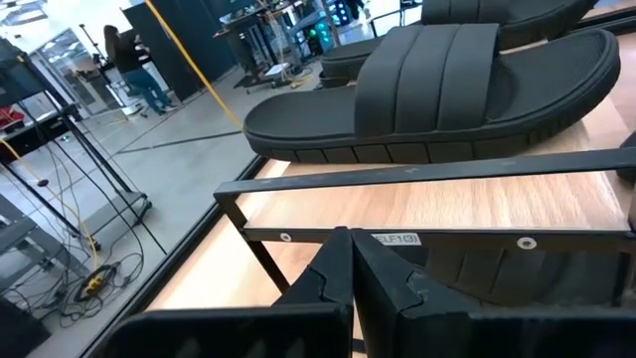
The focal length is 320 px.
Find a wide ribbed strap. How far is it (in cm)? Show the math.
Location: (424, 74)
Edge pixels: (358, 83), (489, 76)
Apparent size = sqrt((489 - 358)**2 + (83 - 76)**2) = 131 px
Actual size ~ 7.1 cm
Depth = focal length * actual size / apparent size = 320 * 7.1 / 131 = 17.3 cm
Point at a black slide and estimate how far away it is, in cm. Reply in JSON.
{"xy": [449, 102], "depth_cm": 17.6}
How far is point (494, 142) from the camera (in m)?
0.177
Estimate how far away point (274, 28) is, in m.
3.997
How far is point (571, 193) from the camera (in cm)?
14.4
